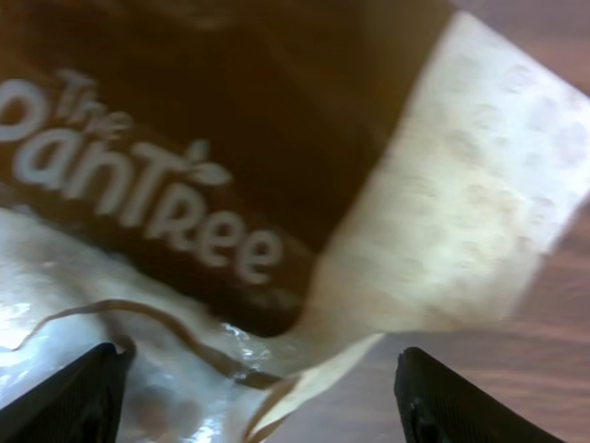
**Out of the spot at column 239, row 129 and the spot at column 525, row 325, which is closer in?**
the spot at column 239, row 129

**How much distance separates the camera from the spot at column 221, row 308?**
about 9.8 centimetres

**How far apart, point to point, are the spot at column 113, row 336 and the spot at column 166, row 326?**
about 1.4 centimetres

**I want to know how far the spot at column 166, row 326 is from the camera.**
about 9.5 centimetres

**Range to the spot at column 116, row 106?**
about 8.4 centimetres

**Depth reading at the spot at column 113, row 336?**
about 9.5 centimetres

